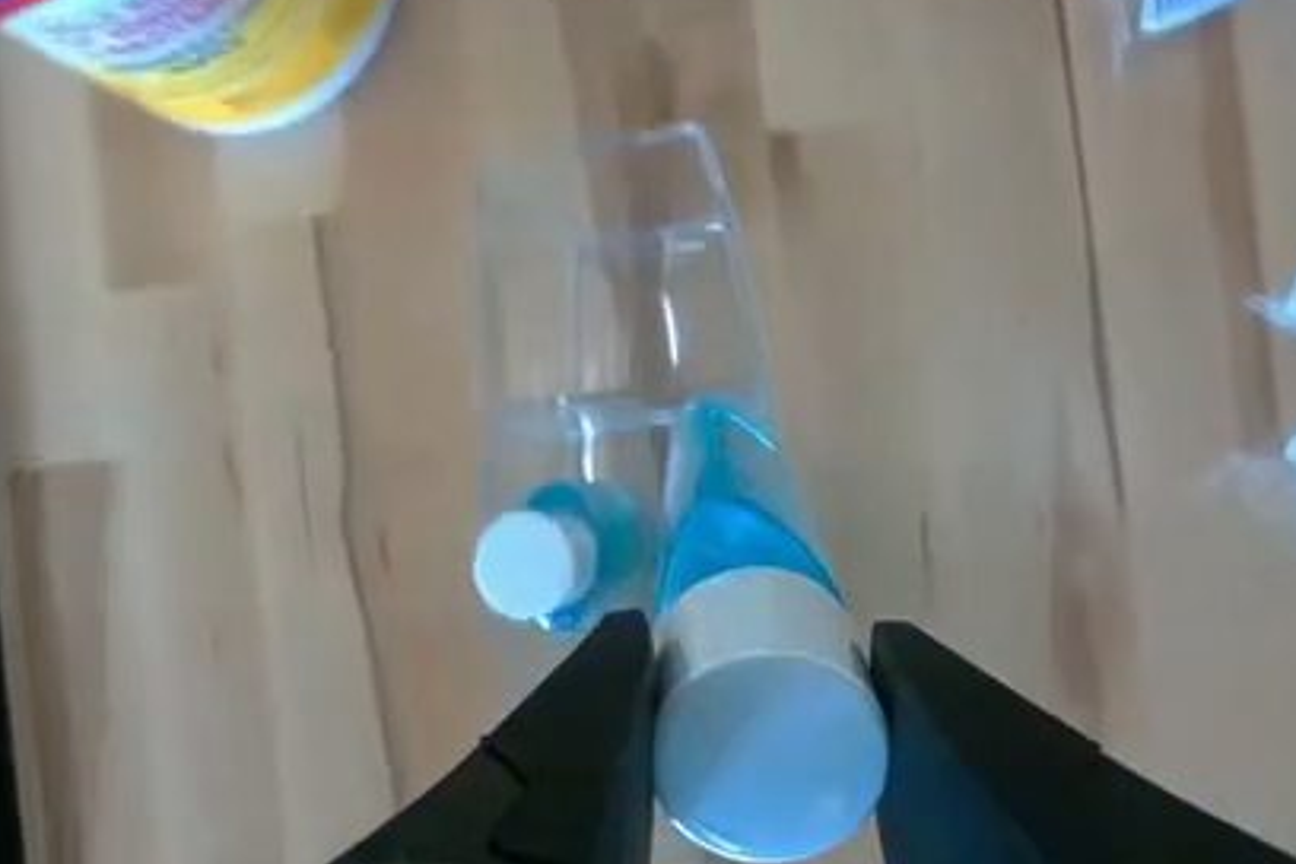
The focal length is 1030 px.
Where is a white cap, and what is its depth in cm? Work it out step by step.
Position in the image: (770, 729)
Edges: (771, 570), (771, 862)
Size in pixels = 862 - 570 = 292 px
Real size ~ 2.8 cm
Depth = focal length * real size / size in pixels = 1030 * 2.8 / 292 = 9.9 cm
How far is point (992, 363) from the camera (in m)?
0.291
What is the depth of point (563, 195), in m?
0.312
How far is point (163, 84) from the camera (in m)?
0.275
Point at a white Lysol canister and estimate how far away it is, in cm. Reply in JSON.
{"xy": [214, 1], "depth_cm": 25.1}
